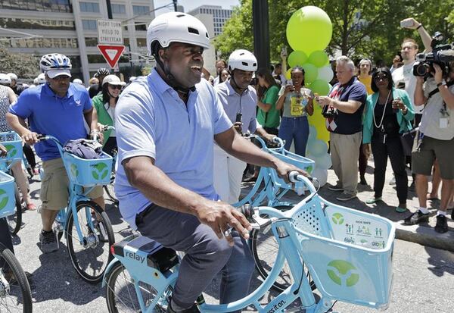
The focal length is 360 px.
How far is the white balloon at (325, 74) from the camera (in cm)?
600.8
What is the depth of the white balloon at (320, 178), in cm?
600.4
